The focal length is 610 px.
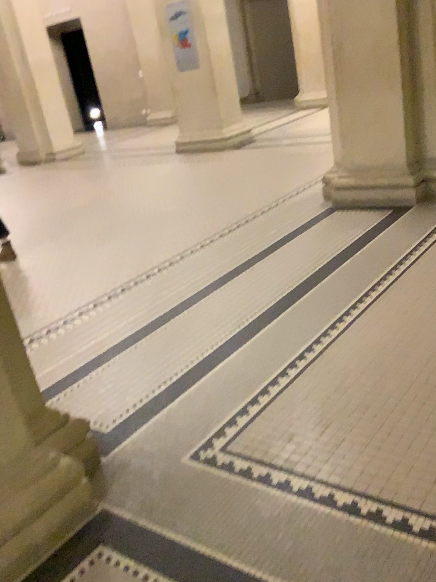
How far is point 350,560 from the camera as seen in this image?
169 cm

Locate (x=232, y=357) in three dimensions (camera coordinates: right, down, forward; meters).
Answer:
(0.07, 0.32, 2.98)

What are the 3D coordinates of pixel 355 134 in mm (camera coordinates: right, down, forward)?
(1082, -1232, 4772)

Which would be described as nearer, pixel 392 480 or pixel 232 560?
pixel 232 560

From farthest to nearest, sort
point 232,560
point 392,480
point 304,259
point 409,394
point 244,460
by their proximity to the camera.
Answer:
point 304,259 → point 409,394 → point 244,460 → point 392,480 → point 232,560

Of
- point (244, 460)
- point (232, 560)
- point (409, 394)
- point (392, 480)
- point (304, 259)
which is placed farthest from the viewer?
point (304, 259)

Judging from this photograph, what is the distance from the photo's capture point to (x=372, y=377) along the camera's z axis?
256cm

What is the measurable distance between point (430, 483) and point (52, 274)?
3.60 metres

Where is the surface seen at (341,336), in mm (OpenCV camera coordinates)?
(601, 225, 2952)

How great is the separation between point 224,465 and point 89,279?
2.66m

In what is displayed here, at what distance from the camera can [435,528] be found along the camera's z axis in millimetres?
1722

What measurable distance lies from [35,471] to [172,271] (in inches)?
101

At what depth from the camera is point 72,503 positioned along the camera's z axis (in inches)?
79.3

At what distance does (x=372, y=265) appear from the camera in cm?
374

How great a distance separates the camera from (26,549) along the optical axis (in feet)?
6.04

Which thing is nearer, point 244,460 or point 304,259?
point 244,460

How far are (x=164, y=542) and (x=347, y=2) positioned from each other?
3968mm

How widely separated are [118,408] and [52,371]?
0.65 meters

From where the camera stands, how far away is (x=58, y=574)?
6.09 feet

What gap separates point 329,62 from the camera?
15.2 feet

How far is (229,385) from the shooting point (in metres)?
2.73

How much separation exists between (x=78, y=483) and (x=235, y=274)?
88.3 inches

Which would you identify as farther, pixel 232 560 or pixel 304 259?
pixel 304 259
